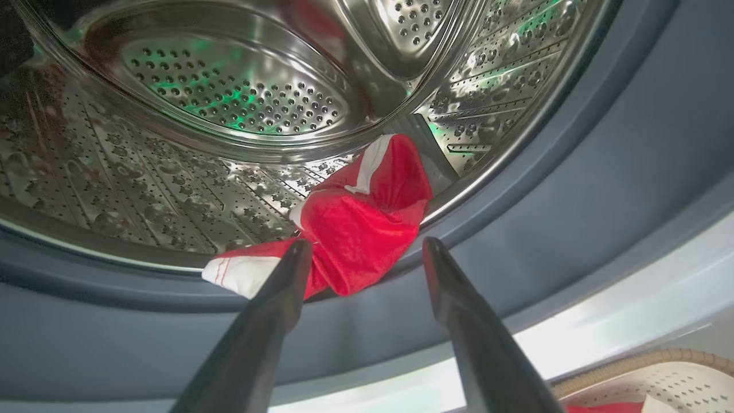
farther from camera: the point at (137, 354) or the point at (241, 66)? Reply in plain English. -> That would be the point at (241, 66).
farther from camera: the point at (158, 33) or the point at (116, 316)? Reply in plain English. -> That would be the point at (158, 33).
farther from camera: the point at (281, 39) or the point at (654, 283)? Reply in plain English. -> That would be the point at (281, 39).
What's the distance to the point at (614, 302) from the camera position? Reply in plain English. -> Somewhere near 0.147 metres.
Length of the straight line joining the point at (137, 354) and the point at (281, 39)? Reply in plain English. -> That's roughly 0.352 metres.
